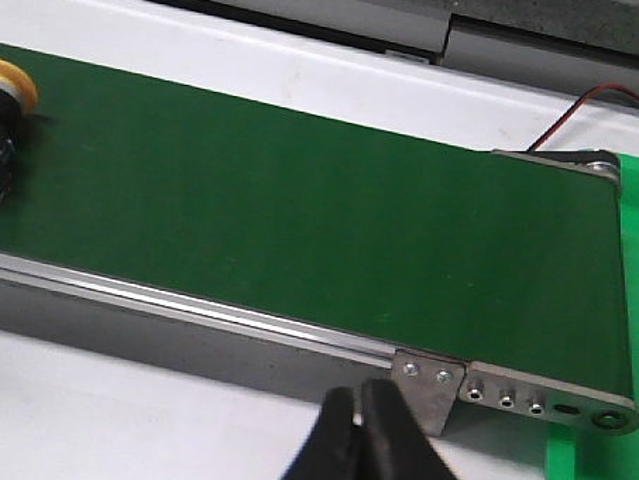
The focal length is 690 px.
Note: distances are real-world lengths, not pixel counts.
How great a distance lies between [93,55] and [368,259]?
0.312 meters

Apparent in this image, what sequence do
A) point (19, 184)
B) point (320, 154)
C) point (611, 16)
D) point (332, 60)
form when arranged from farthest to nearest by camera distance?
1. point (332, 60)
2. point (611, 16)
3. point (320, 154)
4. point (19, 184)

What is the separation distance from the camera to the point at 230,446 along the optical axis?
13.59 inches

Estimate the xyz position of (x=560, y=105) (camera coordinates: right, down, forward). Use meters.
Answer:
(0.194, -0.108, 0.551)

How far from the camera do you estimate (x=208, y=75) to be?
53.6 centimetres

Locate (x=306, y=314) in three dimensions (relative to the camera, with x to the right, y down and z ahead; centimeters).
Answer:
(-0.6, 3.4, 31.9)

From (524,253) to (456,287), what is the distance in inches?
1.81

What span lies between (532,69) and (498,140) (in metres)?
0.084

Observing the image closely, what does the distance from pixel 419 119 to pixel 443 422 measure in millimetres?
258

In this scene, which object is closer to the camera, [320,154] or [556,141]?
[320,154]

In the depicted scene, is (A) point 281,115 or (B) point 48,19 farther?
(B) point 48,19

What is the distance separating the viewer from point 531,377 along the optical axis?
0.997ft

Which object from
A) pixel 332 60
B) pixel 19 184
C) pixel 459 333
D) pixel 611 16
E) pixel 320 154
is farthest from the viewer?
pixel 332 60

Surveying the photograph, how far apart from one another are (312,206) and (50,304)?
0.153 m

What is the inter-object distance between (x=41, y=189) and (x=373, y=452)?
12.08 inches

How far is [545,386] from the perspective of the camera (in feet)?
0.990

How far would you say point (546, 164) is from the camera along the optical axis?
0.401m

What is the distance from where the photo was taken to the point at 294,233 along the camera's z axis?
0.350m

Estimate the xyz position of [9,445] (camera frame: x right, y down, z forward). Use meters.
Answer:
(-0.146, 0.097, 0.337)

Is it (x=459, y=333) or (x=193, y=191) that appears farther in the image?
(x=193, y=191)

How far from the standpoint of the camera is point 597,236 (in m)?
0.366

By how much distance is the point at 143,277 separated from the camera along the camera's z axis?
324 mm

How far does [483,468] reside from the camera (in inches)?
13.68
